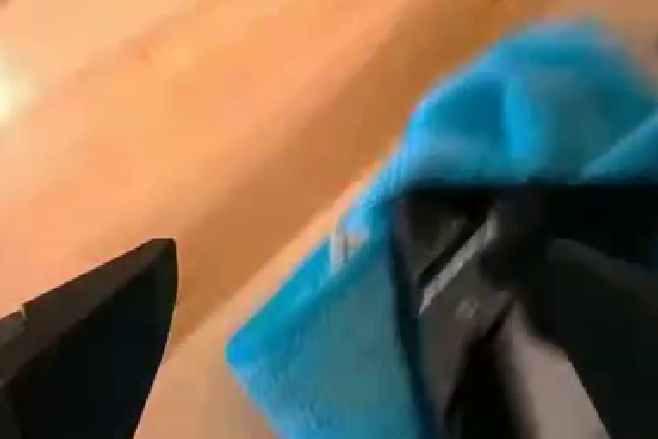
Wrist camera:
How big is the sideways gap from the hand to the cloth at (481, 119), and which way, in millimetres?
Around 37 mm right.
